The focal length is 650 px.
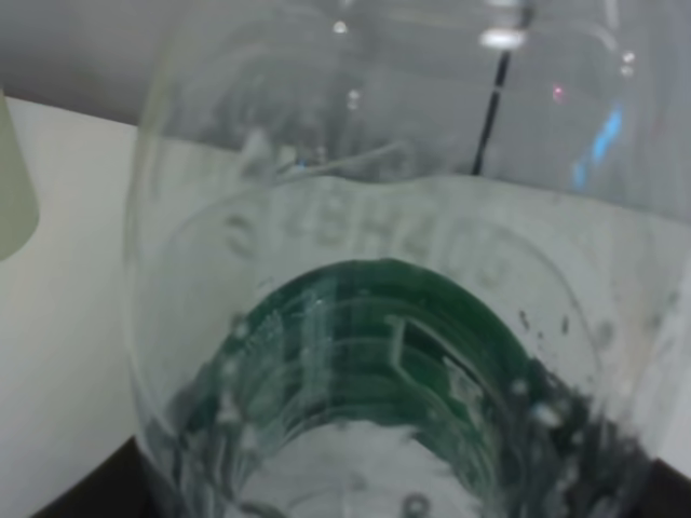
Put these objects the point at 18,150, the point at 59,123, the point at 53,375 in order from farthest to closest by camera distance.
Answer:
the point at 59,123 > the point at 18,150 > the point at 53,375

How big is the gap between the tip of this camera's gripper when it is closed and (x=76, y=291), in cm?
17.3

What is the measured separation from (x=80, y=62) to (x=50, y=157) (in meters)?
0.072

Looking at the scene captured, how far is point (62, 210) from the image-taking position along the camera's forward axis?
0.283 metres

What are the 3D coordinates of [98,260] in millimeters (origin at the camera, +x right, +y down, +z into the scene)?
(-99, -1, 265)

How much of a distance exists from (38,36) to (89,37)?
0.034m

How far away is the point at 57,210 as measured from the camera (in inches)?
11.15

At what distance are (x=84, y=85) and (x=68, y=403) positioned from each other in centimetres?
20.7

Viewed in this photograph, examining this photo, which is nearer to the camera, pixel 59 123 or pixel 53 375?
pixel 53 375

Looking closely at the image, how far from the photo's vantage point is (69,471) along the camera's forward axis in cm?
20.6

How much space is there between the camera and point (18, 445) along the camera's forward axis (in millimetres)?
210

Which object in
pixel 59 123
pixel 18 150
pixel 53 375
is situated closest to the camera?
pixel 53 375

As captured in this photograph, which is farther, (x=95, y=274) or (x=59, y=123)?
(x=59, y=123)

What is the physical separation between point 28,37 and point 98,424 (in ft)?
0.780

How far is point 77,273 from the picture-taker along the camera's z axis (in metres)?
0.260

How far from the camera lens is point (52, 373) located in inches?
9.01

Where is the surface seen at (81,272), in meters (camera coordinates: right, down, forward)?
(-0.104, 0.004, 0.260)

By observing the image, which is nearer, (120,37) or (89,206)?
(89,206)

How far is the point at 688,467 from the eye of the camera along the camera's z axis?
0.220 meters

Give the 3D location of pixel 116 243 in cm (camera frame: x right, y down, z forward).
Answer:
(-9.4, -0.8, 27.3)

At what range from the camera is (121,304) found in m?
0.251

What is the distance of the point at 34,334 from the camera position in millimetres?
239

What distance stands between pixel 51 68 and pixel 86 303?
0.582 ft

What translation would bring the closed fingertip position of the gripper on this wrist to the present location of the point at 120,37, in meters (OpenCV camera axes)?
(-0.117, -0.145, 0.211)

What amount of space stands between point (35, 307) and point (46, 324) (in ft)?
0.034
